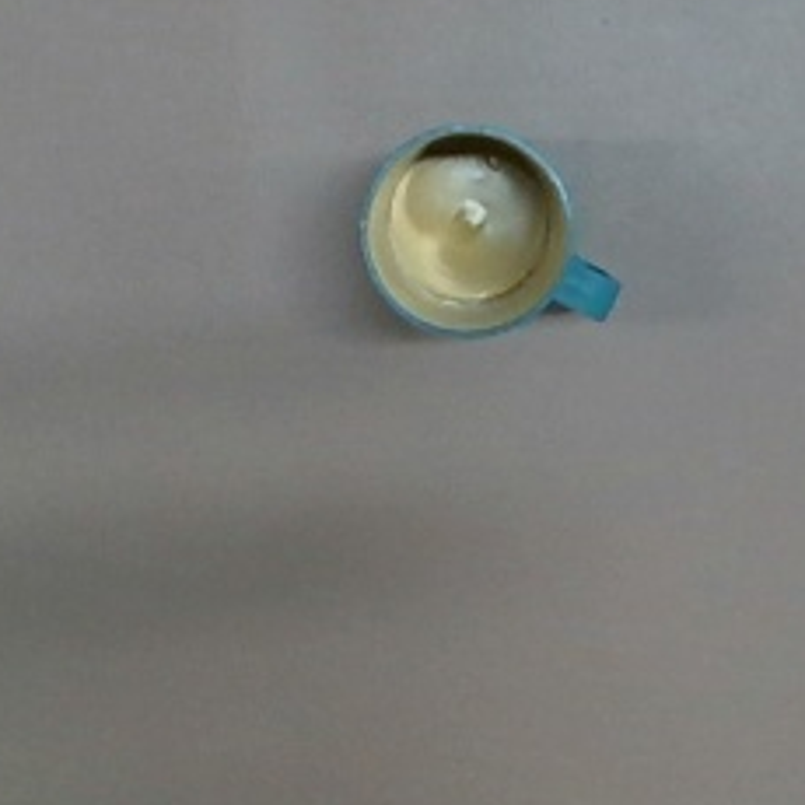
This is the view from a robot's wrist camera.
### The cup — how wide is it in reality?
~9.1 centimetres.

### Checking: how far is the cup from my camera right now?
~61.3 centimetres.

